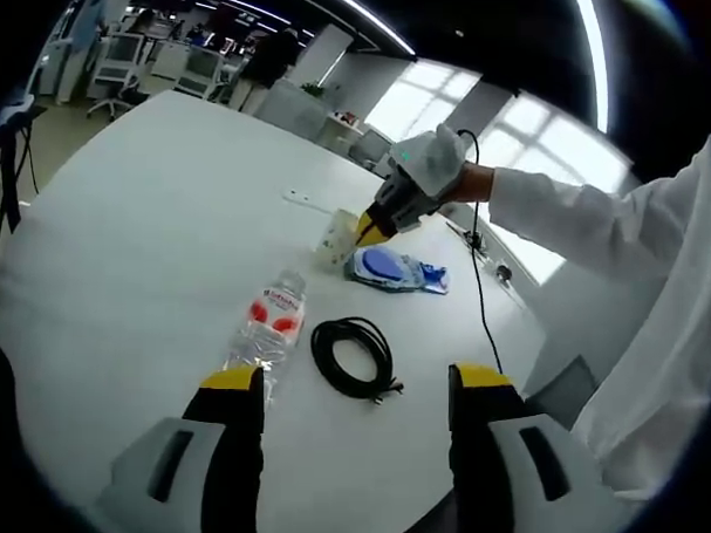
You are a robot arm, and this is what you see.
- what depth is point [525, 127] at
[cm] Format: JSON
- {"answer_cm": 205.0}
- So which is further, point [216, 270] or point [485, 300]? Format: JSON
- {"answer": "point [485, 300]"}
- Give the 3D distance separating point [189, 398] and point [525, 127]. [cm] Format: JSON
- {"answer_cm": 335.3}
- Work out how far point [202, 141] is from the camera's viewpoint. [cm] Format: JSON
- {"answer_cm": 43.6}
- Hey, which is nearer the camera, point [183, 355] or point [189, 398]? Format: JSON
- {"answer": "point [189, 398]"}
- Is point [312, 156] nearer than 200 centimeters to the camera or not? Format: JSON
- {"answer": true}
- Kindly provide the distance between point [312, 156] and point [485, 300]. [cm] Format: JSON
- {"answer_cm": 85.4}
